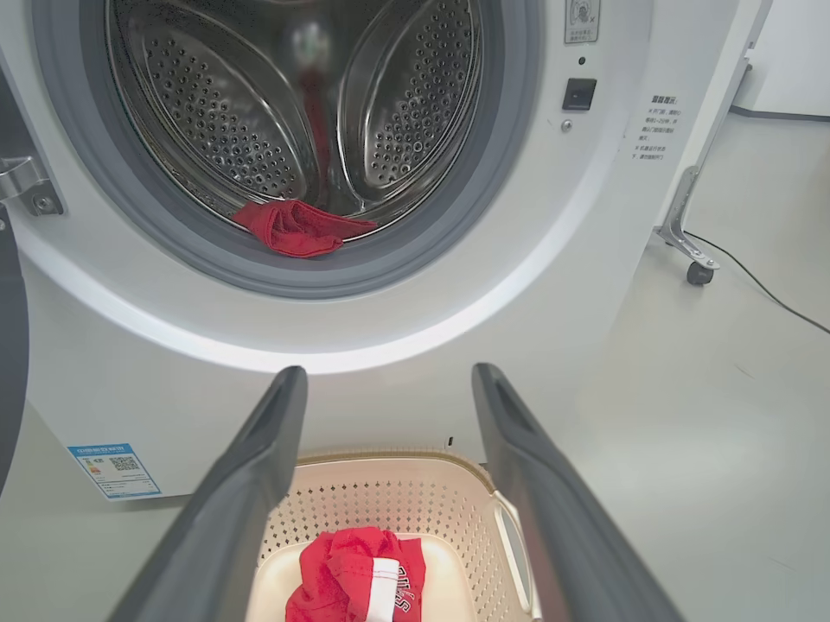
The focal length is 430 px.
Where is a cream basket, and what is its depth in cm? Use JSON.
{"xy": [418, 493], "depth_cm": 46.5}
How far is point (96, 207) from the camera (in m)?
0.309
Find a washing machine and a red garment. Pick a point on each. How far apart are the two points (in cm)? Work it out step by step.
Washing machine: pixel (64, 132), depth ≈ 27.6 cm
Red garment: pixel (348, 571), depth ≈ 39.5 cm
Gap across the image ≈ 40.0 cm
Depth gap = 39.5 - 27.6 = 11.9 cm
Distance = √(gap across the image² + depth gap²) = √(40.0² + 11.9²) = 41.7 cm
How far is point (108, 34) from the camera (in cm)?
26.5
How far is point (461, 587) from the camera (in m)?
0.455
